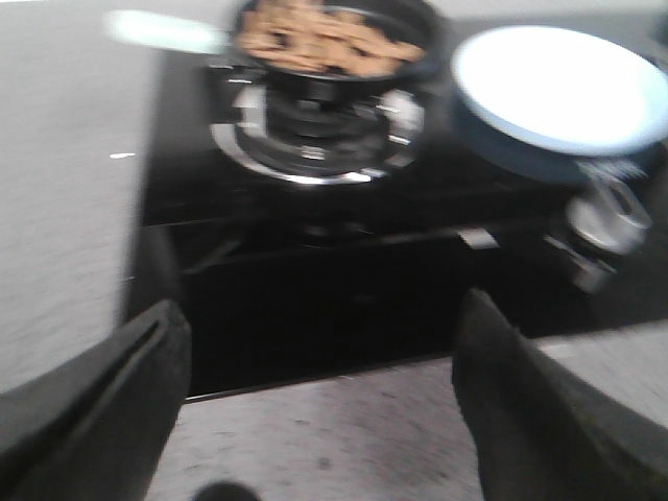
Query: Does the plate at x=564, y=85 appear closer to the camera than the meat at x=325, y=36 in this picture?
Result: no
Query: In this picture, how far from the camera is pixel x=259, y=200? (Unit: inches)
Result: 14.7 in
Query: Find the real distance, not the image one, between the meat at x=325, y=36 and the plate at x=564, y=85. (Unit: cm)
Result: 24.1 cm
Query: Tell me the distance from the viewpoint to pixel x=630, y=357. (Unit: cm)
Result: 30.1 cm
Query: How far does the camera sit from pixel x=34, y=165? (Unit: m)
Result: 0.401 m
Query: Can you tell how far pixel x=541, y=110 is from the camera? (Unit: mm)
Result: 455 mm
